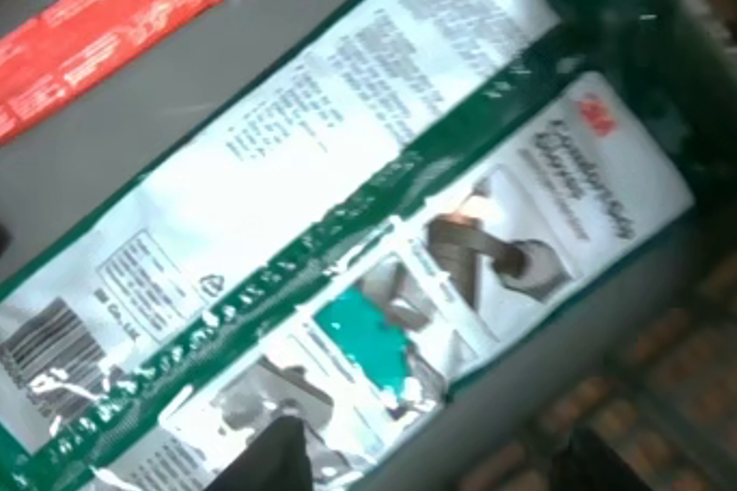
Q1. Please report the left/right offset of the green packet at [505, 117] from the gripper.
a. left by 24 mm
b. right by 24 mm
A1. b

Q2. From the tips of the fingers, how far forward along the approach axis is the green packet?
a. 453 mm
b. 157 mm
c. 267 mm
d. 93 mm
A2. b

